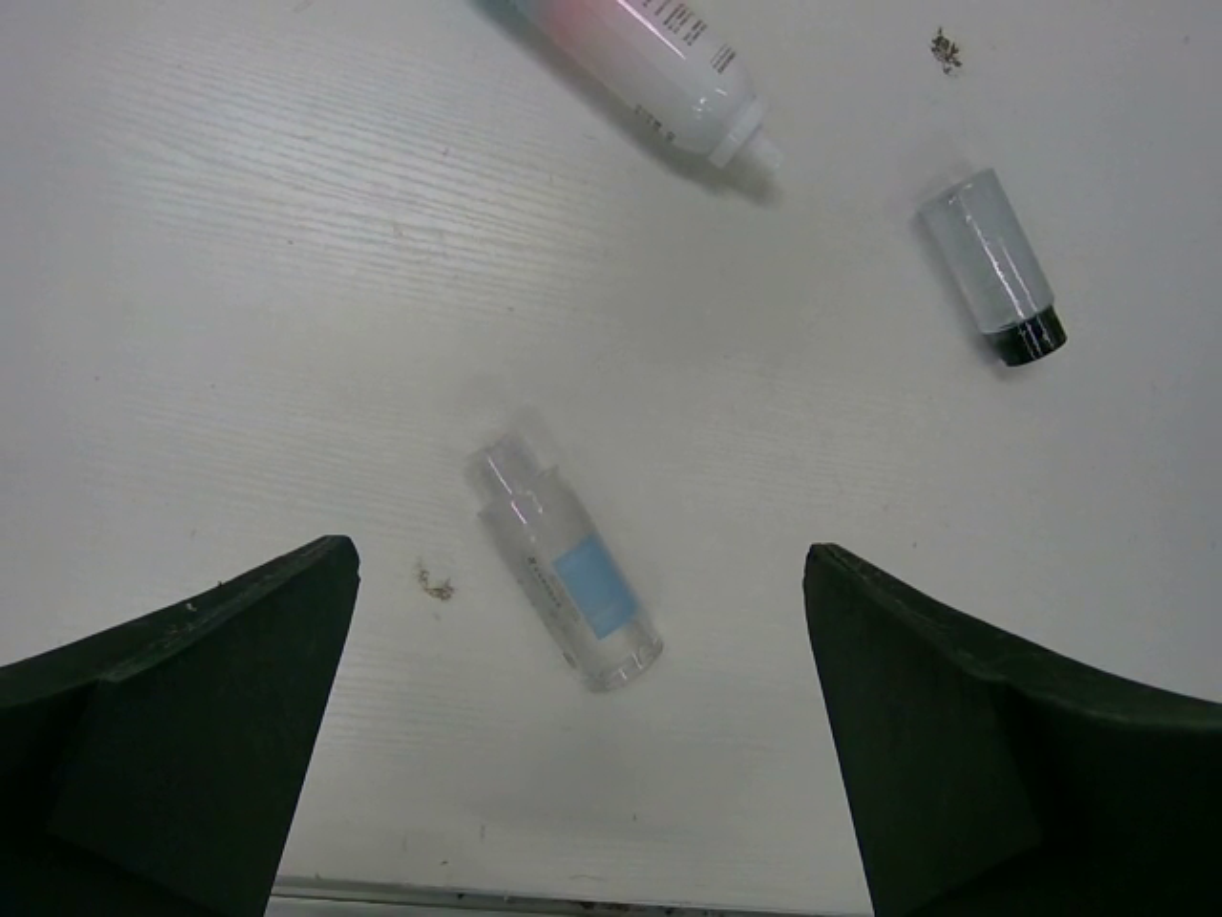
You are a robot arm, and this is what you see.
What's the distance from my viewpoint to the pink bottle at <640, 48> (centimetres)? 30
How long is the black-capped vial at <990, 266> please (centimetres)? 9
what depth is the black-capped vial at <990, 266> at
(Unit: centimetres) 34
i need the depth for the table at <231, 289>
(Unit: centimetres) 31
